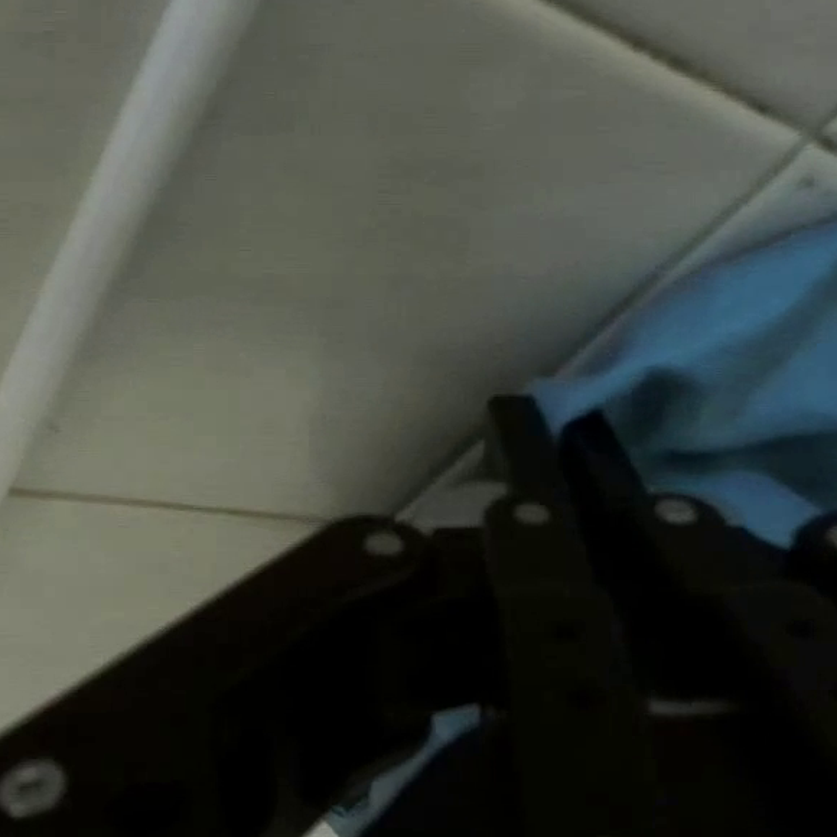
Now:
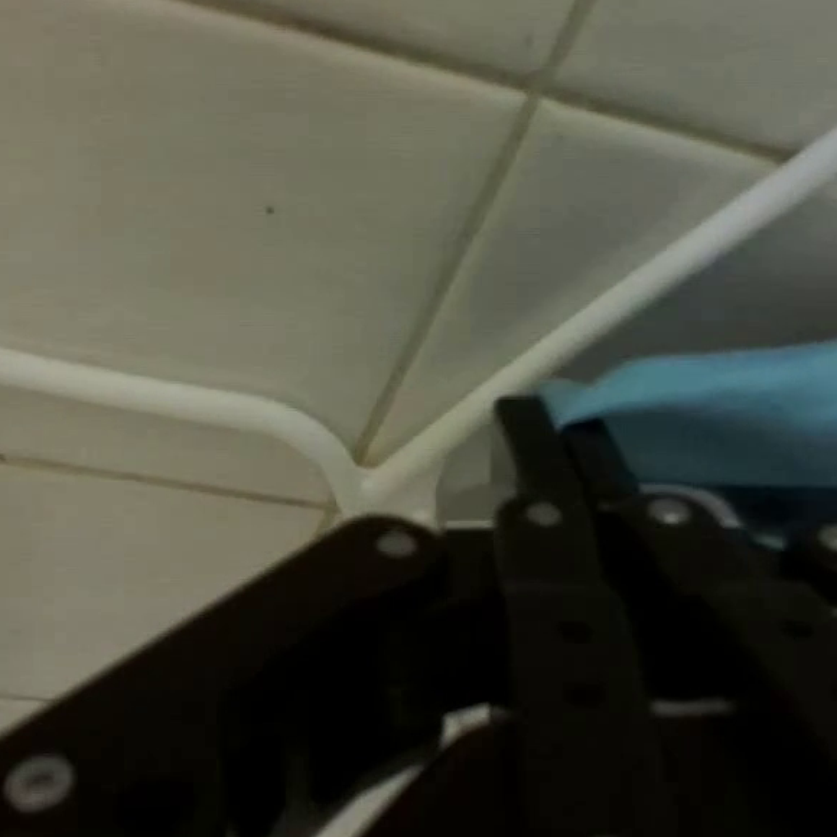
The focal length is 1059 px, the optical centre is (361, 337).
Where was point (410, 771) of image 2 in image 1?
on the gripper
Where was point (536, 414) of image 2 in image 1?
on the gripper
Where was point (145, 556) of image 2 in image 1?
out of view
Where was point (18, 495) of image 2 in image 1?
out of view
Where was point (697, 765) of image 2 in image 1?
on the gripper
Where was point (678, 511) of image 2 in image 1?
on the gripper
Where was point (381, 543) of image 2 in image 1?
on the gripper
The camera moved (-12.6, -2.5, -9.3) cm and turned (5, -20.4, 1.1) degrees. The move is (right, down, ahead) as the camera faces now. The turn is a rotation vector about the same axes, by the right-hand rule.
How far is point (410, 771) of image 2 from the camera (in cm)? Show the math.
Same point in image 1: it moves with the camera, so can't triangulate
Estimated depth ≈ 11.9 cm
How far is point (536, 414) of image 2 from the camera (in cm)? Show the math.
Same point in image 1: it moves with the camera, so can't triangulate
Estimated depth ≈ 15.7 cm
